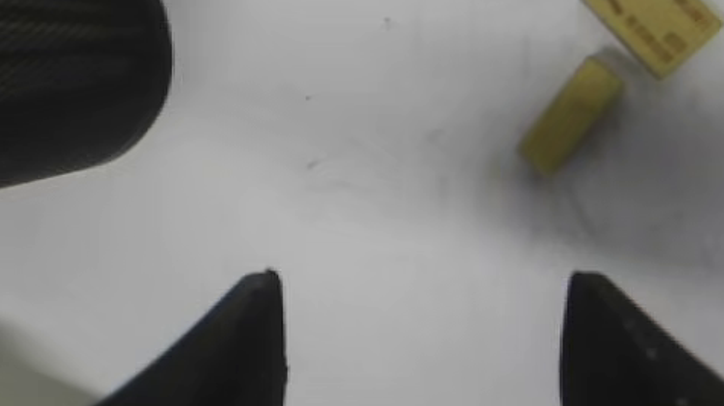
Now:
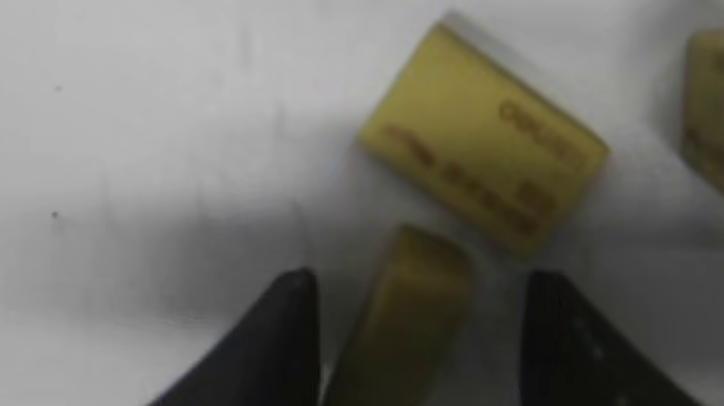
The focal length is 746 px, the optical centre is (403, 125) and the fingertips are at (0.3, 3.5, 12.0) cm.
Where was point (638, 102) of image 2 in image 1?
out of view
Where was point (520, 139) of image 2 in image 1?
[674, 7]
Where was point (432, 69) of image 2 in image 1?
out of view
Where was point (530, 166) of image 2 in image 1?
[676, 23]
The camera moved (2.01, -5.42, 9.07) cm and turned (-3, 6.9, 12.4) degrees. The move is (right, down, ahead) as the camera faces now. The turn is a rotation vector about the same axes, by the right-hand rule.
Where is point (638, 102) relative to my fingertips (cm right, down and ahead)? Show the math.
Same point in image 1: out of view, so can't triangulate
Depth ~ 11.6 cm
Right of the camera = (x - centre x) * depth / focal length = (638 - 403) * 11.6 / 746 = 3.7 cm
Down from the camera = (y - centre y) * depth / focal length = (102 - 125) * 11.6 / 746 = -0.4 cm
From the fingertips = (right, down, depth) - fingertips = (3.7, -0.4, 11.6) - (0.3, 3.5, 12.0) = (3.4, -3.9, -0.4) cm
Between the fingers? no
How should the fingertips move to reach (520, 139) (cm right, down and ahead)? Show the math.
Same point in image 1: (674, 7)
Lens distortion: small
Without the rotation = (674, 7) rotated by (3, -6.9, -12.4) degrees = (545, -73)
Parallax in y = -73 - 139 = -212 px
Pixels from centre = -73 - 125 = -198 px
Depth = (focal length * move down - pixels from centre * move ahead) / parallax = (746 * (-5.42) - (-198) * 9.07) / (-212) = (-4043.32 - (-1795.86)) / (-212) = -2247.46 / (-212) = 10.6 cm
Right of the camera = (x - centre x) * depth / focal length = (520 - 403) * 10.6 / 746 = 1.7 cm
Down from the camera = (y - centre y) * depth / focal length = (139 - 125) * 10.6 / 746 = 0.2 cm
From the fingertips = (right, down, depth) - fingertips = (1.7, 0.2, 10.6) - (0.3, 3.5, 12.0) = (1.4, -3.3, -1.4) cm
Between the fingers? no
